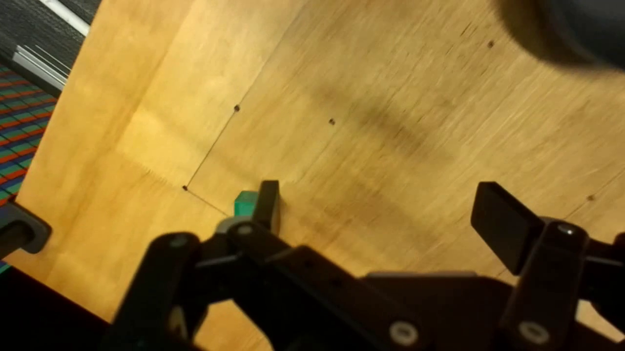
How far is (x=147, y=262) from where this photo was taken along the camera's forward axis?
3.78 inches

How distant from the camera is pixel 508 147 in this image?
31.7 cm

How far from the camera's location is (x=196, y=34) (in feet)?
1.037

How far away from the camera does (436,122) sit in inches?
12.49

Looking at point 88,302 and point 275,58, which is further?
point 88,302

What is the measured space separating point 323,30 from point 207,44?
0.104m

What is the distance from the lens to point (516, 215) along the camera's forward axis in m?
0.129

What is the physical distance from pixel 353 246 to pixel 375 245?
0.022 meters

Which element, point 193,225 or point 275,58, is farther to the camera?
point 193,225

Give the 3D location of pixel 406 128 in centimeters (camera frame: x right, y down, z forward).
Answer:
(8.3, -4.3, 32.1)

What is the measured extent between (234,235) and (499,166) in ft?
0.944

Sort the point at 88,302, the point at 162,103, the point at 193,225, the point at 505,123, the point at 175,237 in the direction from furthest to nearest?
the point at 88,302 > the point at 193,225 > the point at 162,103 > the point at 505,123 > the point at 175,237

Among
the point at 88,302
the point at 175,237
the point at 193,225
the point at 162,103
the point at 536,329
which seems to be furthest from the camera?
the point at 88,302

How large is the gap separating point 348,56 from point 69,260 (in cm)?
38.3

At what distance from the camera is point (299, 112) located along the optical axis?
1.074 feet

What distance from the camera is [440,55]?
30.0cm

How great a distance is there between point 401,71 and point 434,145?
2.87 inches

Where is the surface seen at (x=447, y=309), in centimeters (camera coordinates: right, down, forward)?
(3.1, 3.1, 8.3)

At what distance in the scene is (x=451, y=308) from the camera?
0.084 meters

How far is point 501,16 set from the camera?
11.27 inches

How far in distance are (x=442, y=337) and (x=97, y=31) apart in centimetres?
37.1

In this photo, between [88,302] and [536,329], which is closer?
[536,329]

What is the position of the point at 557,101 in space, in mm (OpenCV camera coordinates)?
(204, -64, 301)
